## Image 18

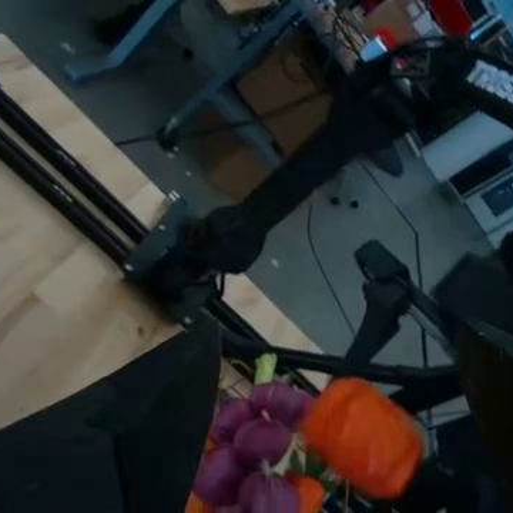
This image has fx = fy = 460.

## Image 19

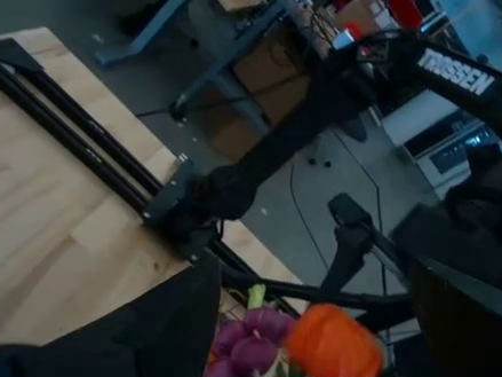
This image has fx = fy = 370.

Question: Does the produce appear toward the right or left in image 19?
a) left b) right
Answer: b)

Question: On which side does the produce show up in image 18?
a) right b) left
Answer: a)

